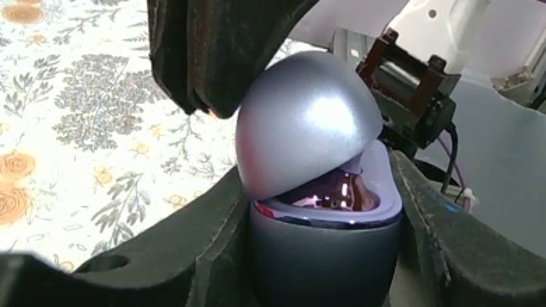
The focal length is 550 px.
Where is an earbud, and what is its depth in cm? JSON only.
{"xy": [314, 166], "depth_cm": 9.5}
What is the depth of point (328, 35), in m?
0.793
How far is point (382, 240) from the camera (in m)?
0.090
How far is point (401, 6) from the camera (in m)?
0.767
